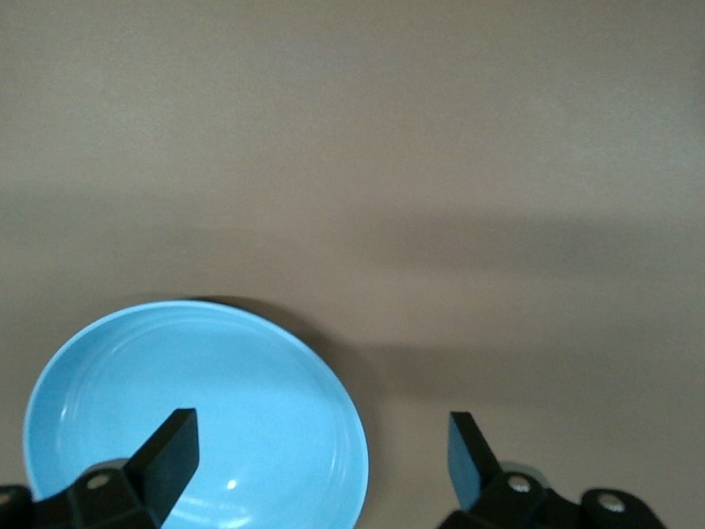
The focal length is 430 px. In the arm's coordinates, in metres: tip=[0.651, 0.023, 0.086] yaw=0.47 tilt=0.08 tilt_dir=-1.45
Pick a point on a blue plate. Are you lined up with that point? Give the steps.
Blue plate: pixel (280, 429)
Where the gripper would land: (339, 339)
Error right in the picture ≈ -0.037 m
Error up in the picture ≈ -0.055 m
Picture right, in the arm's axes = (cos(yaw), sin(yaw)) = (cos(0.47), sin(0.47)) = (0.892, 0.453)
Picture up, in the arm's axes = (-sin(yaw), cos(yaw)) = (-0.453, 0.892)
Move = error right × picture right + error up × picture up = -0.037 × (0.892, 0.453) + (-0.055) × (-0.453, 0.892) = (-0.008, -0.066) m
Target = tip + move = (0.651, 0.023) + (-0.008, -0.066) = (0.643, -0.043) m
Distance to move = √((-0.008)² + (-0.066)²) = 0.066 m
Lined up (within 0.02 m)? 0.066 ≥ 0.02, so no
